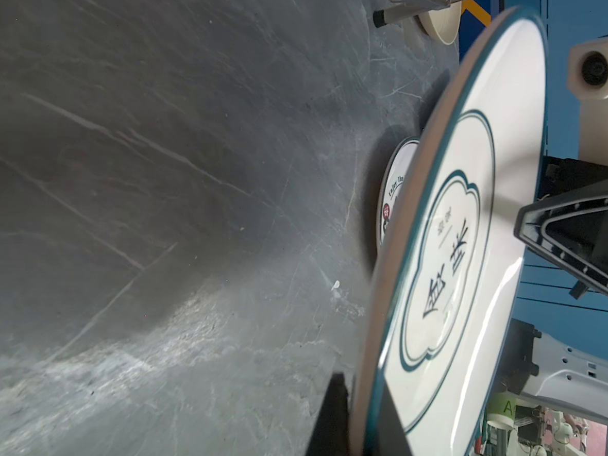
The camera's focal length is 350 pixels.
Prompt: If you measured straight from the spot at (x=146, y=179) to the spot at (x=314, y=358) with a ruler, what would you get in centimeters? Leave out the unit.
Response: 20.3

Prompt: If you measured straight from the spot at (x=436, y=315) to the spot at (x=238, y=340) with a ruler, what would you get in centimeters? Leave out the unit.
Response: 15.3

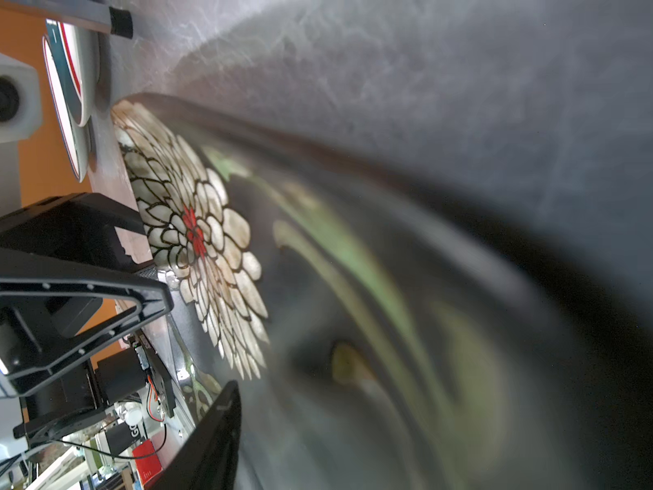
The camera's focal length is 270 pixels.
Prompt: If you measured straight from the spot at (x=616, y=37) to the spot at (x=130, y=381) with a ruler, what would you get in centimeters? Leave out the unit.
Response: 52.6

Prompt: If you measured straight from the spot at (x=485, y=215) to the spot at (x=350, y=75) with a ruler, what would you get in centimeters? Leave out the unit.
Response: 4.9

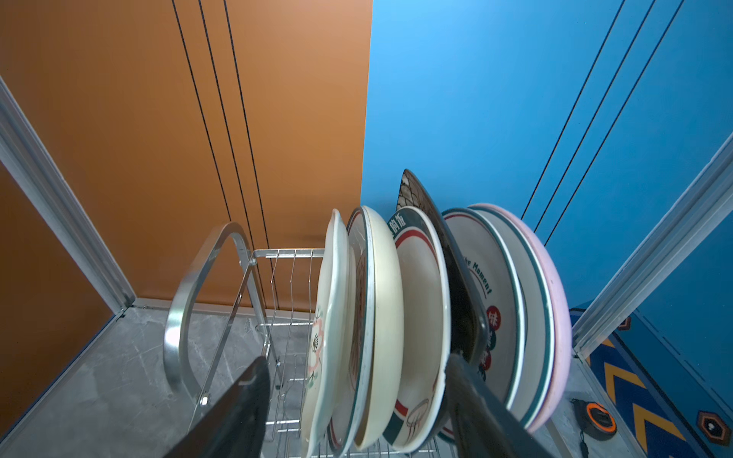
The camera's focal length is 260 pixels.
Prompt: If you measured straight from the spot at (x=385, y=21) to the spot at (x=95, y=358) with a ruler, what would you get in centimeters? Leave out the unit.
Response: 83.3

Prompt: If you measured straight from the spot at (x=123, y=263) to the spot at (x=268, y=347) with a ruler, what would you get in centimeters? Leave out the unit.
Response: 48.9

